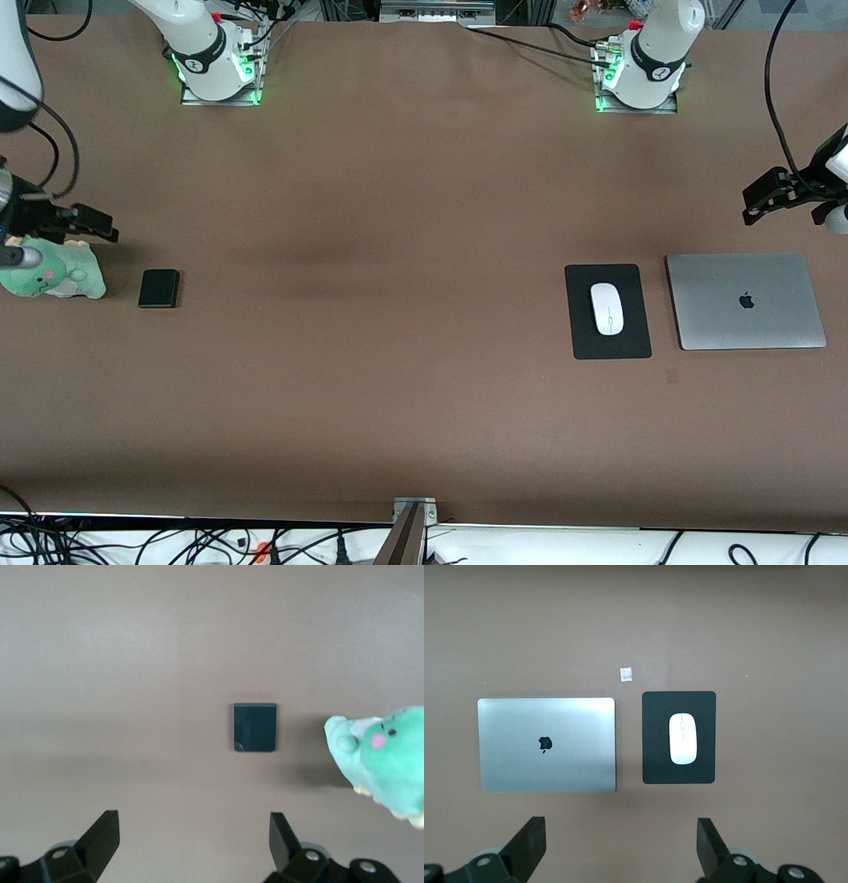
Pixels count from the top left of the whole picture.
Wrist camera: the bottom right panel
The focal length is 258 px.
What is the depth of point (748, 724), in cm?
56.7
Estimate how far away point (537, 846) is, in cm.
14.0
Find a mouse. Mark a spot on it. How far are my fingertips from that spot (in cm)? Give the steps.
Where the fingertips would meet: pixel (621, 823), depth ≈ 16.4 cm
Mouse: pixel (683, 738), depth ≈ 57.0 cm
Forward = object depth - fingertip depth = 57.0 - 16.4 = 40.6 cm
Right of the fingertips ≈ 11.1 cm
Down from the fingertips ≈ -3.6 cm
Distance = √(forward² + right² + down²) = √(40.6² + 11.1² + (-3.6)²) = 42.2 cm
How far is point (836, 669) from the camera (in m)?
0.555
